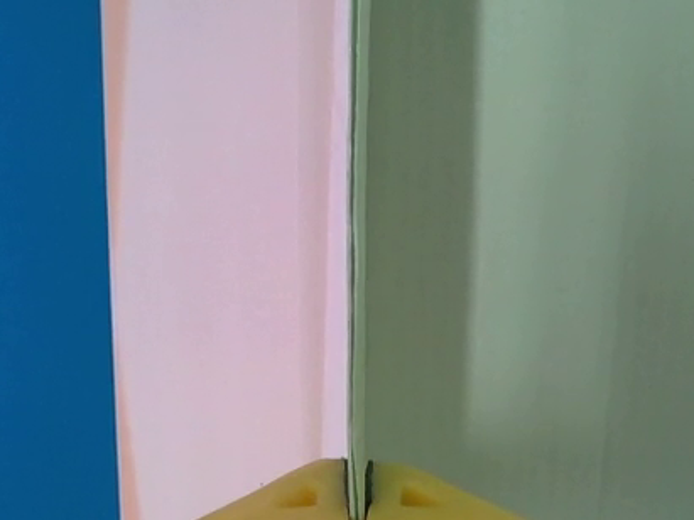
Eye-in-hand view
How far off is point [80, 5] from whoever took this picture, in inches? About 13.6 in
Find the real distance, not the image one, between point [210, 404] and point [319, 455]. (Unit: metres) About 0.083 m
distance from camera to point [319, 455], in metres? About 0.441 m
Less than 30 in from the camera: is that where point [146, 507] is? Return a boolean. True
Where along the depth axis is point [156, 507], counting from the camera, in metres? About 0.413 m
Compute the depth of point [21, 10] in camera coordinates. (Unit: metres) About 0.336 m
